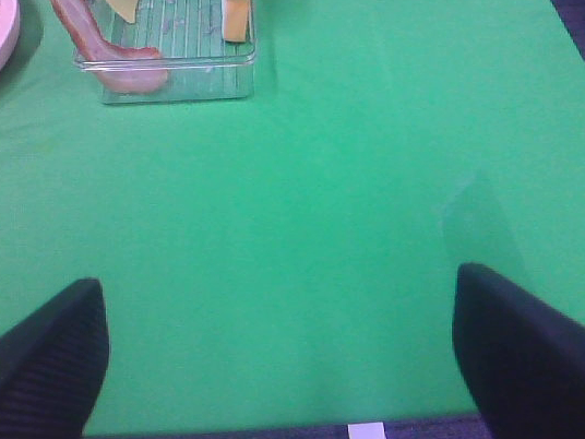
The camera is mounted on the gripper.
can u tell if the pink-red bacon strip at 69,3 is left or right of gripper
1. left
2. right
1
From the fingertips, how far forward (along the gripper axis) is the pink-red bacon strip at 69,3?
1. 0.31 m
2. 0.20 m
1
